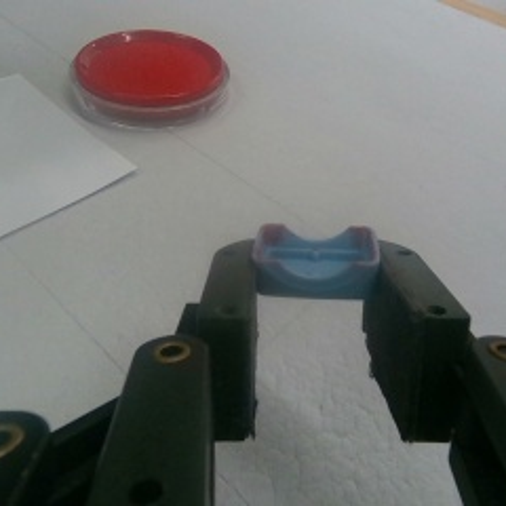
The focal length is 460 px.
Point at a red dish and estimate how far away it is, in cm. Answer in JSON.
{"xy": [150, 72], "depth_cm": 22.9}
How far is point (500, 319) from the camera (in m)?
0.17
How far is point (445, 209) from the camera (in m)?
0.20
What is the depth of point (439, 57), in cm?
31.4
